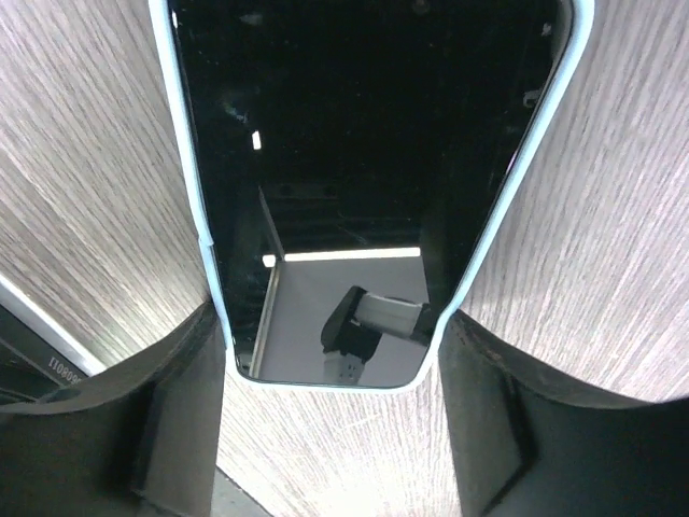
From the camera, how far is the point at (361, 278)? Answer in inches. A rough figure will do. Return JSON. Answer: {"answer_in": 5}
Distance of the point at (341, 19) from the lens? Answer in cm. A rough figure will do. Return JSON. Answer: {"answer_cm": 8}
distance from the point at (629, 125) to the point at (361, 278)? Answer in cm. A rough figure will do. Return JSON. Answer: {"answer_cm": 8}
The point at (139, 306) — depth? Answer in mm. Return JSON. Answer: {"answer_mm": 147}
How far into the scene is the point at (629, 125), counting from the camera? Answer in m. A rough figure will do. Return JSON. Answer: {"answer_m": 0.10}
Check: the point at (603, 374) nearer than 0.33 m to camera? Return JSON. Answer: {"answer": true}
